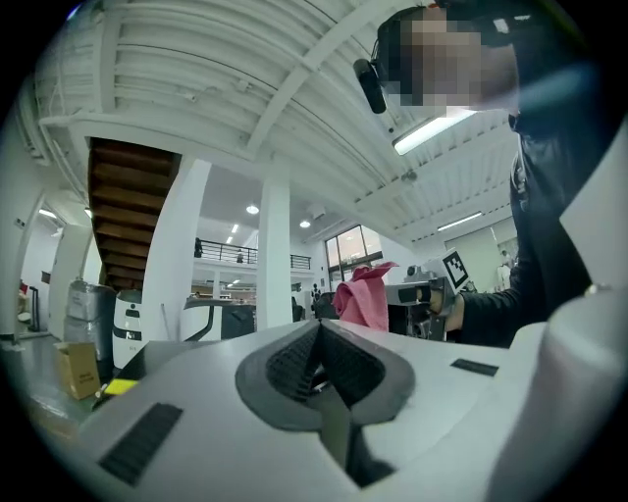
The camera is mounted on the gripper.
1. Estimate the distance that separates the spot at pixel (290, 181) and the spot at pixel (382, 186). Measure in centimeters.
148.5 centimeters
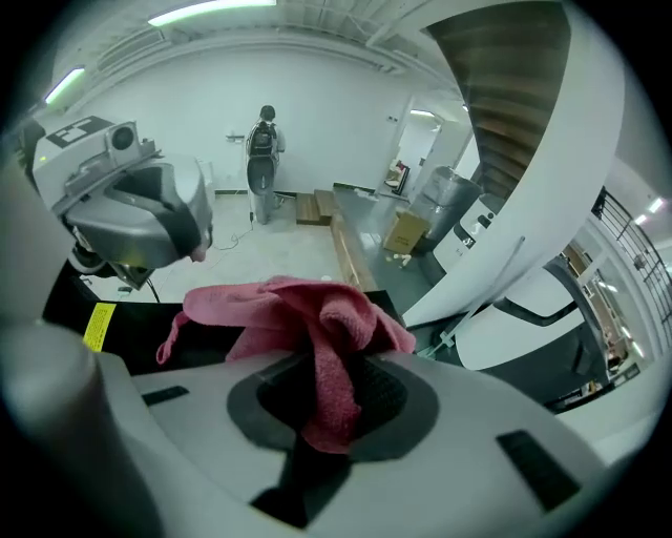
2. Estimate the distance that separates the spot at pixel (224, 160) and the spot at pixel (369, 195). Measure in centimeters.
285.8 centimeters
